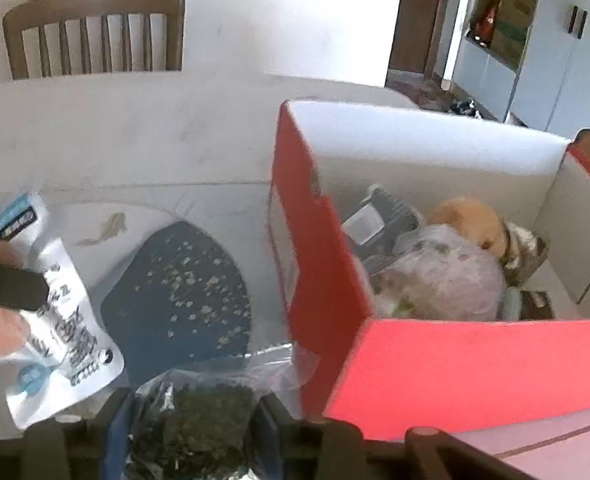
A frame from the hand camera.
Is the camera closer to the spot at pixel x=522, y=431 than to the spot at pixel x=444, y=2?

Yes

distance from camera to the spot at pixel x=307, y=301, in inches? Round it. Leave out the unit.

11

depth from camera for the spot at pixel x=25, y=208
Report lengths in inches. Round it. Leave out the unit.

7

